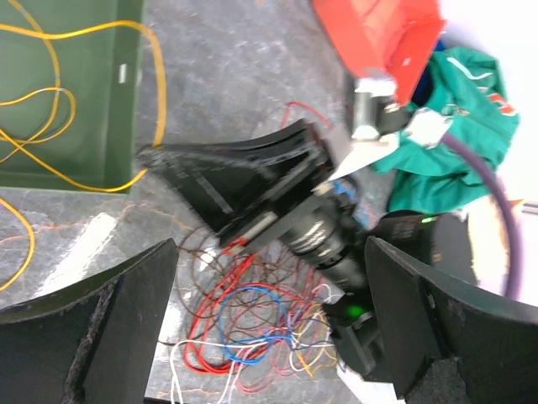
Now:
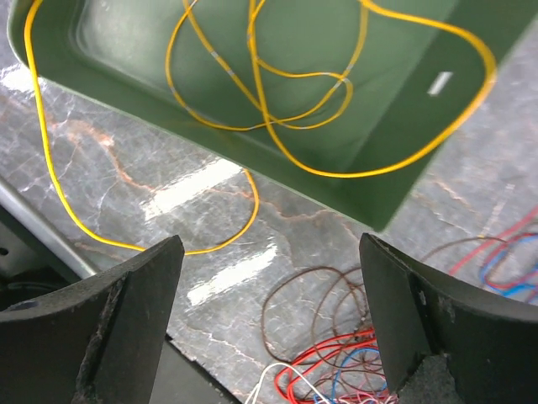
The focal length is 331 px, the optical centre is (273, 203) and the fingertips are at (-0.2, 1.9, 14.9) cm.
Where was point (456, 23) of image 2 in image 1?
[120, 18]
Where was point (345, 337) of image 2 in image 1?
[213, 293]
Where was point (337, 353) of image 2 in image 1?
[215, 308]
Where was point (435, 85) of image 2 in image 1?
[121, 76]
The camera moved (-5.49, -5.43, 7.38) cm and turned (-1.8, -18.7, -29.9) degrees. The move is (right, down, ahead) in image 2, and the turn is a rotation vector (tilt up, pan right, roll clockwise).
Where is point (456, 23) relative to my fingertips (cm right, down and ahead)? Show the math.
In image 1: (120, 18)
Lens distortion: small
Corrected for the turn = (120, 18) rotated by (1.8, 18.7, 29.9) degrees = (340, -11)
Parallax in x = 340 − 456 = -116 px
Pixels from centre = 340 − 273 = 67 px
Depth = (focal length × move right − pixels from centre × move ahead) / parallax = (331 × (-5.49) − 67 × 7.38) / (-116) = (-1817.19 − 494.46) / (-116) = -2311.65 / (-116) = 19.9 cm
Right of the camera ≈ 11.1 cm
Down from the camera ≈ -11.0 cm
From the fingertips = (right, down, depth) − fingertips = (11.1, -11.0, 19.9) − (-0.2, 1.9, 14.9) = (11.3, -12.9, 5.0) cm
Between the fingers? no
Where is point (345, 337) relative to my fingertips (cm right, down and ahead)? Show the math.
In image 1: (213, 293)
Lens distortion: small
Corrected for the turn = (213, 293) rotated by (1.8, 18.7, 29.9) degrees = (284, 267)
Parallax in y = 267 − 337 = -70 px
Pixels from centre = 267 − 203 = 64 px
Depth = (focal length × move down − pixels from centre × move ahead) / parallax = (331 × (-5.43) − 64 × 7.38) / (-70) = (-1797.33 − 472.32) / (-70) = -2269.65 / (-70) = 32.4 cm
Right of the camera ≈ 7.0 cm
Down from the camera ≈ 13.3 cm
From the fingertips = (right, down, depth) − fingertips = (7.0, 13.3, 32.4) − (-0.2, 1.9, 14.9) = (7.2, 11.4, 17.5) cm
Between the fingers? no
